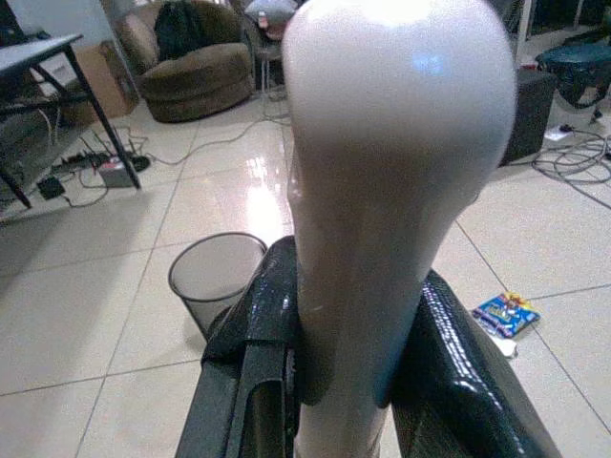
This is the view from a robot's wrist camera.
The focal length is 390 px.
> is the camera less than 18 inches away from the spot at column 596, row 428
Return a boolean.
false
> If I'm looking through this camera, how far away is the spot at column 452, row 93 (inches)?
2.1 inches
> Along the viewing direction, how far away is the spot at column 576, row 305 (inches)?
36.8 inches
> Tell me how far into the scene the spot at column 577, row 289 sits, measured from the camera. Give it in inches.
38.1 inches
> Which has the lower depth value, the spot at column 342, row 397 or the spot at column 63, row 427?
the spot at column 342, row 397
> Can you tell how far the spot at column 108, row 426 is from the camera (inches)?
33.6 inches
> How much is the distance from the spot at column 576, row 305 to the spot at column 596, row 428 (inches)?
11.8 inches
